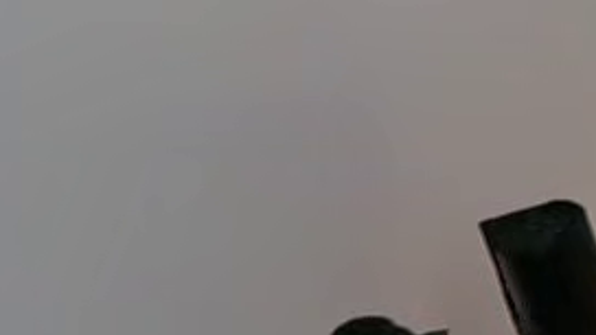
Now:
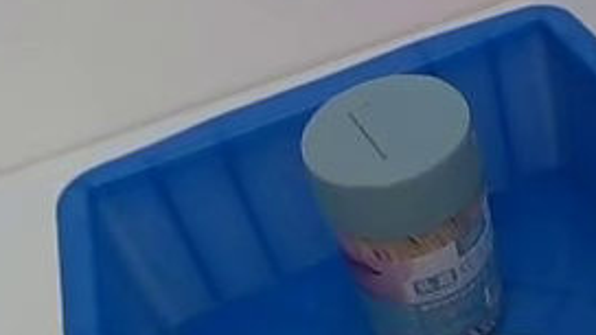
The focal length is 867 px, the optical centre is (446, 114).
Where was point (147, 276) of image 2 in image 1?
out of view
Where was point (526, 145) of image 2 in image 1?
out of view
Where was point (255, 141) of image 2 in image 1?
out of view
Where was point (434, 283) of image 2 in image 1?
out of view
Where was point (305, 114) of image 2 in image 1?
out of view
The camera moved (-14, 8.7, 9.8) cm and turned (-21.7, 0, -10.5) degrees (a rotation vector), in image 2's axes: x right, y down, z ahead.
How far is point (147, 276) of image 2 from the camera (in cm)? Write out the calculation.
Match in image 1: out of view, so can't triangulate
Estimated depth ≈ 28.9 cm
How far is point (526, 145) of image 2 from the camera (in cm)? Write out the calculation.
Match in image 1: out of view, so can't triangulate
Estimated depth ≈ 32.1 cm
